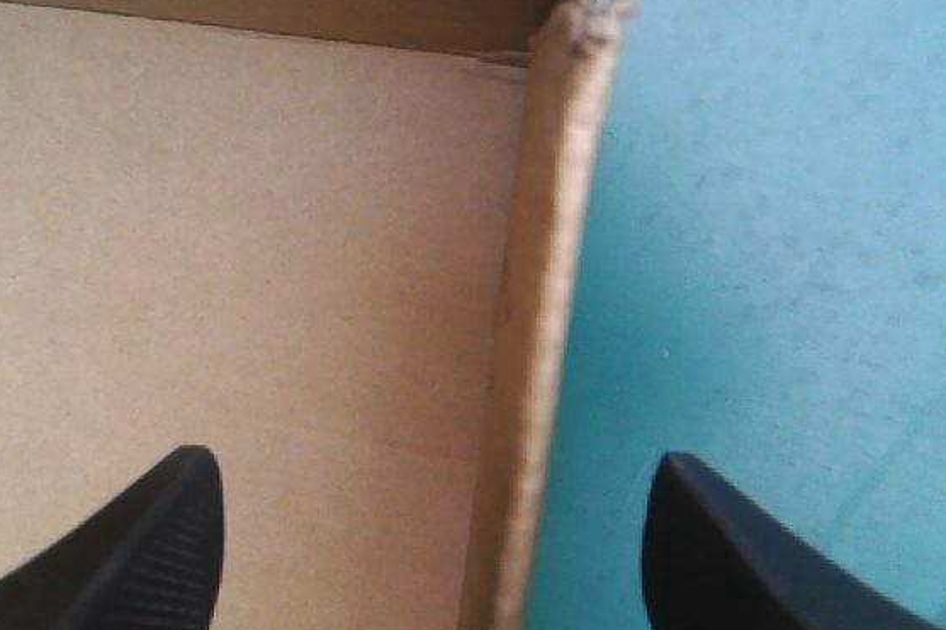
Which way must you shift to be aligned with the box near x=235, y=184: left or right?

left

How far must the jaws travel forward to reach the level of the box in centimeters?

roughly 9.4 cm

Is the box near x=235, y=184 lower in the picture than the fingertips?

no

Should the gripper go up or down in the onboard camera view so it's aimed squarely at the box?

up

